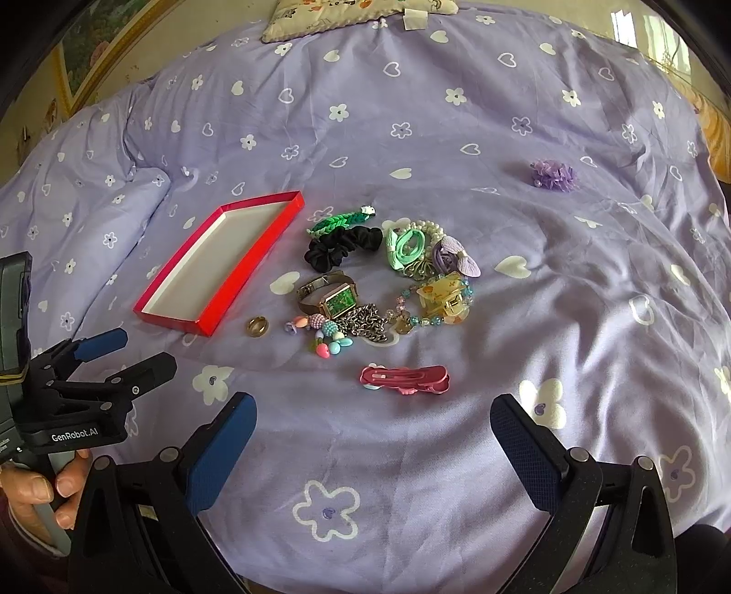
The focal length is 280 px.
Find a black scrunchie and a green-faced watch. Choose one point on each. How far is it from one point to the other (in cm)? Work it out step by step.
Black scrunchie: pixel (325, 252), depth ≈ 31.5 cm
Green-faced watch: pixel (341, 299), depth ≈ 25.3 cm
Offset in the image plane ≈ 6.3 cm
Depth offset = 31.5 - 25.3 = 6.2 cm
Distance = sqrt(offset in the image plane^2 + depth offset^2) = sqrt(6.3^2 + 6.2^2) = 8.8 cm
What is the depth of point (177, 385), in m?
0.209
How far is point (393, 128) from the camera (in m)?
0.477
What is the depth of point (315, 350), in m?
0.227
